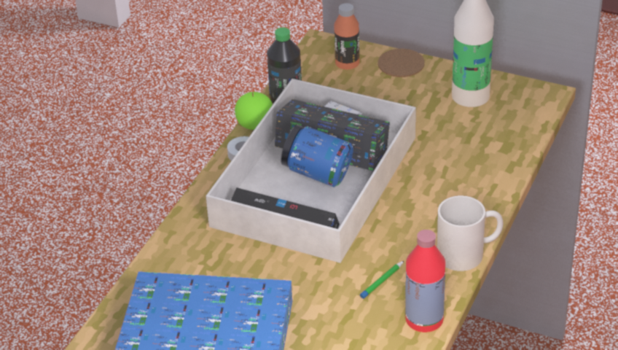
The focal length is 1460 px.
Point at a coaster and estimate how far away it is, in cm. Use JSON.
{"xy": [401, 63], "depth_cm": 303.8}
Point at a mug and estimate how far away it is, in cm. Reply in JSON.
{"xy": [463, 232], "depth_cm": 250.4}
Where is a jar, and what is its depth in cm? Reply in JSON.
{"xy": [317, 155], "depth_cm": 265.0}
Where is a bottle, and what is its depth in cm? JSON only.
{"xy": [282, 63], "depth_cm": 287.3}
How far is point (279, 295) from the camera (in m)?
2.459
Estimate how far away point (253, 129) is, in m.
2.869
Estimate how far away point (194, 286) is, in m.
2.483
